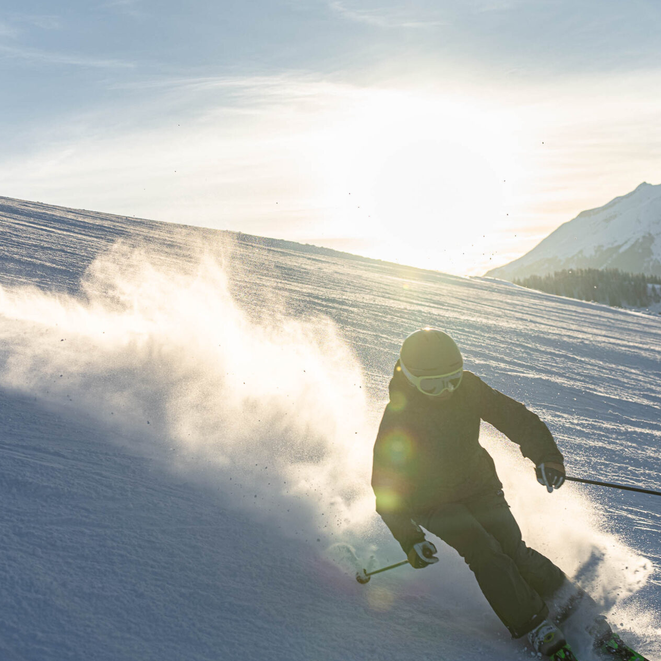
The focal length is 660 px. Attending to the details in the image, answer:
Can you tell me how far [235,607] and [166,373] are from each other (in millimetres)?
3427

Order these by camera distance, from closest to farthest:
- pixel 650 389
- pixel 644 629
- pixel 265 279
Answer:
pixel 644 629 < pixel 650 389 < pixel 265 279

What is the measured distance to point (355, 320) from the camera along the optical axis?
12.0 m

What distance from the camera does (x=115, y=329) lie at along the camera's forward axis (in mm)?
7280

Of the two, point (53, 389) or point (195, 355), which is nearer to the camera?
point (53, 389)

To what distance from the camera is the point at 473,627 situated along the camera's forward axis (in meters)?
3.15

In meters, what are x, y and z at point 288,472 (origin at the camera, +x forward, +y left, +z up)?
(4.51, 0.28, -0.97)

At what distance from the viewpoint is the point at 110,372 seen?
590 cm

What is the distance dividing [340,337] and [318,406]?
415cm

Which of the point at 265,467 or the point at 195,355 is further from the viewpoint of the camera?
the point at 195,355

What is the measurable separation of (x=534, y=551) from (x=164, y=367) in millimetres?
4030

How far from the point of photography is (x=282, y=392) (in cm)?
612

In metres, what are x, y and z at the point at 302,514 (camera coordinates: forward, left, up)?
(3.97, 0.16, -1.10)

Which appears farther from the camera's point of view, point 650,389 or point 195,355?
point 650,389

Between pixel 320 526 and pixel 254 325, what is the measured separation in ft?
18.6

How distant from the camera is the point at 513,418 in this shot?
144 inches

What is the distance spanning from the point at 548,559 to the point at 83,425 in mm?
3169

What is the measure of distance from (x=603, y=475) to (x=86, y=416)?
4223 mm

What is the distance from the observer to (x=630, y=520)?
4.69 metres

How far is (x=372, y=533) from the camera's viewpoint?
3.91 m

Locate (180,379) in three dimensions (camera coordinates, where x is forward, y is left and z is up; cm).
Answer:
(605, 133, -44)

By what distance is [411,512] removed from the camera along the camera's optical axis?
3435 mm

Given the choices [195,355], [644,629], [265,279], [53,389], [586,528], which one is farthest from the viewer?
[265,279]
